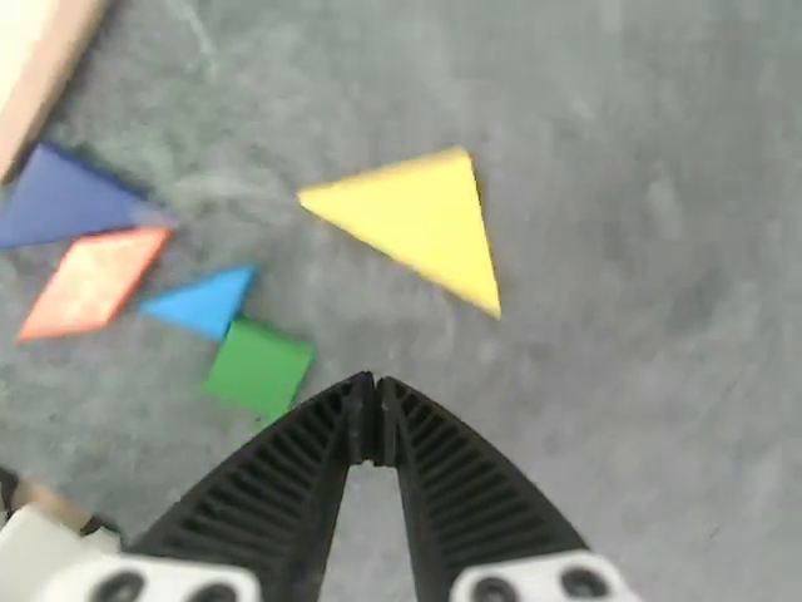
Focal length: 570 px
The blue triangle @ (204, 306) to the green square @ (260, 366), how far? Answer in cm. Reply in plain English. The blue triangle @ (204, 306) and the green square @ (260, 366) sit about 3.3 cm from each other.
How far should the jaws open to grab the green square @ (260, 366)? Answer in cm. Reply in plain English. A gripper closing on the green square @ (260, 366) needs an opening of about 3.5 cm.
